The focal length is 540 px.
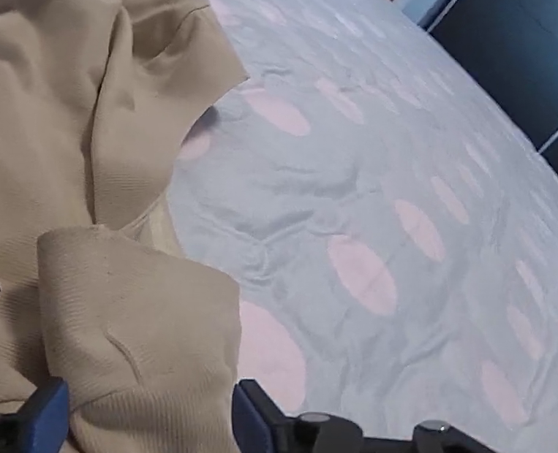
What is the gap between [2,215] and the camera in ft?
0.70

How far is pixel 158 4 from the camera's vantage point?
367 millimetres

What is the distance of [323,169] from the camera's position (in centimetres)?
44.1

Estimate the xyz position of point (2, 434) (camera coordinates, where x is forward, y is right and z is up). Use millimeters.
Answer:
(85, -49, -38)

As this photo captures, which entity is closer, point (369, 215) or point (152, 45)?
point (152, 45)

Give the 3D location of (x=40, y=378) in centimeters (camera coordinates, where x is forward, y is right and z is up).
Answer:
(18.1, -8.6, -5.6)

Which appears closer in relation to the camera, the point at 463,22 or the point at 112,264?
the point at 112,264

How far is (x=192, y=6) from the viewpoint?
37.6cm

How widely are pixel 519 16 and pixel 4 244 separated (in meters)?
2.37

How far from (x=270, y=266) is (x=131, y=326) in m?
0.15

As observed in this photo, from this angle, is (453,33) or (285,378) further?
(453,33)

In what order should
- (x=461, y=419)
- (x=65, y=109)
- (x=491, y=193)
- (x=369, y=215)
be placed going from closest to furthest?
1. (x=65, y=109)
2. (x=461, y=419)
3. (x=369, y=215)
4. (x=491, y=193)

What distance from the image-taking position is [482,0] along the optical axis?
2.12 metres

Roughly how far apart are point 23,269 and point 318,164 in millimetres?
280

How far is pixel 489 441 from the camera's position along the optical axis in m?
0.36

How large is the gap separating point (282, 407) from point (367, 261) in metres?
0.16

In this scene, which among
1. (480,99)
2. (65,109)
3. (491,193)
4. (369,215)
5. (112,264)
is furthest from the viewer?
(480,99)

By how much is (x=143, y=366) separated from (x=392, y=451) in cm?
11.3

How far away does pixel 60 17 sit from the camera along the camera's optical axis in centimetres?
28.2

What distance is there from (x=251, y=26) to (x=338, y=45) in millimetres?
191

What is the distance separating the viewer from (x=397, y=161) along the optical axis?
564mm

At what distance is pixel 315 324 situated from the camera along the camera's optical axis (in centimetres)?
31.6

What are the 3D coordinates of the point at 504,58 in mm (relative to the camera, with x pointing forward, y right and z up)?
(2148, 999, 716)
